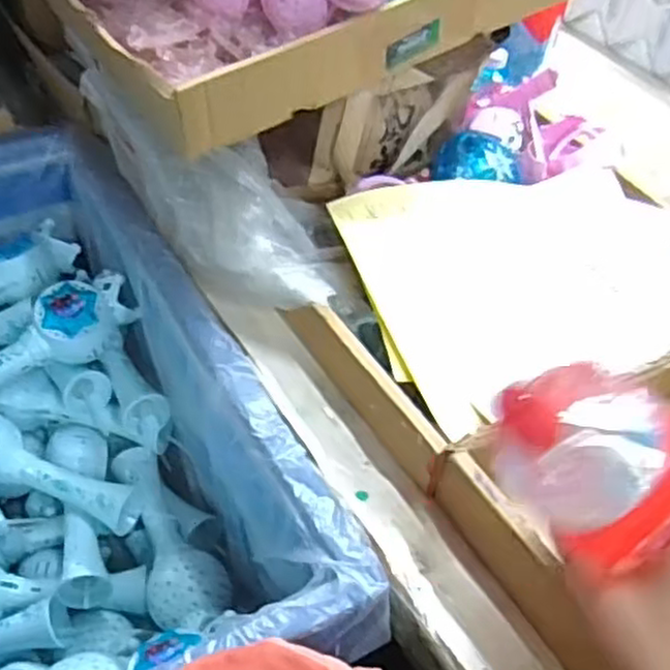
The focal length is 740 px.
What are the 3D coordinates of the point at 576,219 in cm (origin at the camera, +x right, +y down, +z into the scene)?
(21.0, -9.4, 70.4)

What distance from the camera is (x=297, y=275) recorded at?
2.001ft

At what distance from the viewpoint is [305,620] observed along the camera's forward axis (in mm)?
443

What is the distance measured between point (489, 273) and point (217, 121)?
255 millimetres

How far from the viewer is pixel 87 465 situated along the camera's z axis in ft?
2.416

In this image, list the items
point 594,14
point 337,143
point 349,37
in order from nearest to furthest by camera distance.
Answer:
point 349,37 < point 337,143 < point 594,14

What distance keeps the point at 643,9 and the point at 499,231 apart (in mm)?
544

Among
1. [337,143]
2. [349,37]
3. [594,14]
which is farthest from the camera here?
[594,14]

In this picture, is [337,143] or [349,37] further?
[337,143]

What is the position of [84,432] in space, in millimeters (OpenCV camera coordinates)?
(-262, 103, 752)

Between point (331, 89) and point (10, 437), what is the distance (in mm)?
429

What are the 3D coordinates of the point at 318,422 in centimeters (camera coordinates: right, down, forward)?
(-1.4, 7.2, 58.5)

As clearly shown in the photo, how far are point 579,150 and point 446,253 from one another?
21.4 centimetres

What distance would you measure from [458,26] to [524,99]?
19.9 centimetres

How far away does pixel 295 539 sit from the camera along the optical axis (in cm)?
50.6

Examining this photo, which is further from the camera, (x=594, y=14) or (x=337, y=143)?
(x=594, y=14)

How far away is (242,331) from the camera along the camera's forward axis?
0.644 meters

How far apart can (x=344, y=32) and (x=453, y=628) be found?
423 mm

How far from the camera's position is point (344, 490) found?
54.2 cm

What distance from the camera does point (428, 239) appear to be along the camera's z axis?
2.225ft

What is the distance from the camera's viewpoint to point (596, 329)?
24.43 inches

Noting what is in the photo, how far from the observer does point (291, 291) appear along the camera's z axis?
60.8 centimetres
